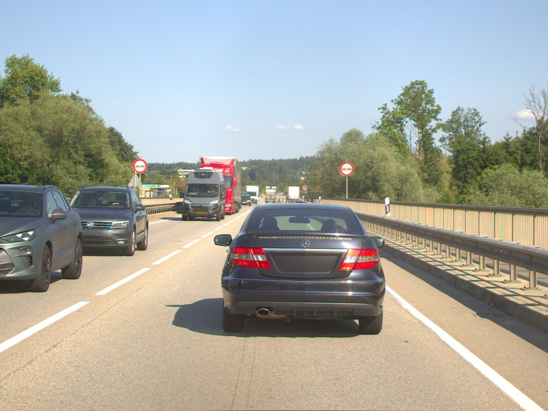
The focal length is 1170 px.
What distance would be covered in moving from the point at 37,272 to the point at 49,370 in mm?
6858

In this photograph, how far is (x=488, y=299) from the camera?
16.8 metres

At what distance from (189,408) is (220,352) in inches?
115

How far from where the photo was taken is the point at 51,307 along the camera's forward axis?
15.6 meters

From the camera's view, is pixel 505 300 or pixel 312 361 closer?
pixel 312 361

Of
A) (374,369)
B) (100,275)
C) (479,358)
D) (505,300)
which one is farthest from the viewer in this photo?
(100,275)

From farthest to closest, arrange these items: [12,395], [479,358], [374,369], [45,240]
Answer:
[45,240] → [479,358] → [374,369] → [12,395]

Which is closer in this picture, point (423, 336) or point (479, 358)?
point (479, 358)

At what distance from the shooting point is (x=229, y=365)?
1050 centimetres

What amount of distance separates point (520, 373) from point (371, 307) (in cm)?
154

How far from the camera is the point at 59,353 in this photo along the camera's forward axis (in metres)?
11.2

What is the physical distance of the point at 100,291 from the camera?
18.3 meters

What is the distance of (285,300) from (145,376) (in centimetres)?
177

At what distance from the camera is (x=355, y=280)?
1126 cm

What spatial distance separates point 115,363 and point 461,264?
14.3m

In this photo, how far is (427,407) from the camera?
8.70 m

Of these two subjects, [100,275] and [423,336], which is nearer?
[423,336]

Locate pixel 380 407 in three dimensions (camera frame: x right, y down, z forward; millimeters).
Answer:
(777, 1463, 8566)

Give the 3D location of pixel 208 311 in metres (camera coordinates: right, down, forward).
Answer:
(-0.86, 1.39, 15.52)

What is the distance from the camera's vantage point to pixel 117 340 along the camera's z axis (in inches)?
483

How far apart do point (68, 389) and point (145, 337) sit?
3339mm

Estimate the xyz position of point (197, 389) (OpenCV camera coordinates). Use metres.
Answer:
(-0.60, 1.44, 9.28)

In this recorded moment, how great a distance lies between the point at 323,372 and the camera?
1028 cm
